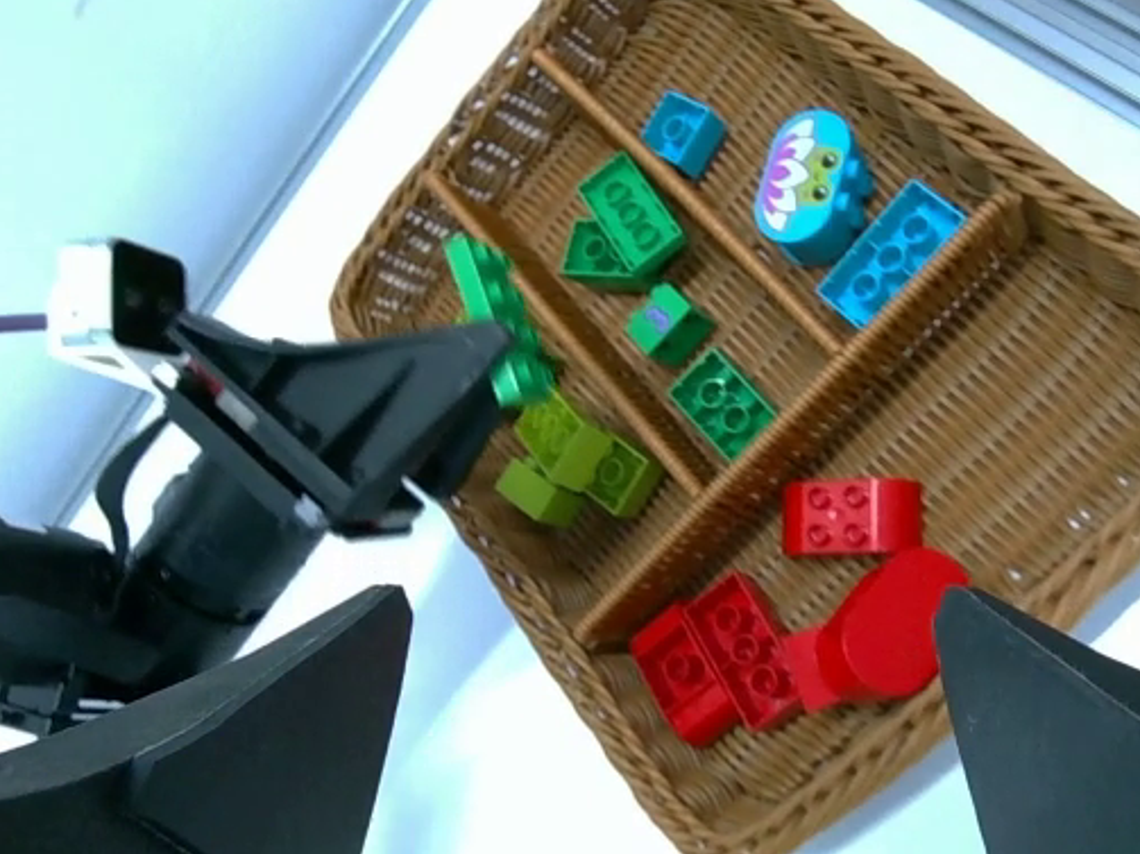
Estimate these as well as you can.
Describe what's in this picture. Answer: A robot gripper holds a green toy brick over a divided wicker tray of toy bricks sorted by colour, with dark gripper fingers at the lower edge of the view.
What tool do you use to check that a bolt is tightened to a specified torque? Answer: A torque wrench
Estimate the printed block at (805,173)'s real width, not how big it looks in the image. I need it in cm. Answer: Around 4.8 centimetres.
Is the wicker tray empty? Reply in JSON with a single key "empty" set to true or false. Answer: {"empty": false}
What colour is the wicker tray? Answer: The wicker tray is brown.
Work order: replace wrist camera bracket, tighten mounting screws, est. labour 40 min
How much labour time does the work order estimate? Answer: The work order estimates 40 minutes of labour.
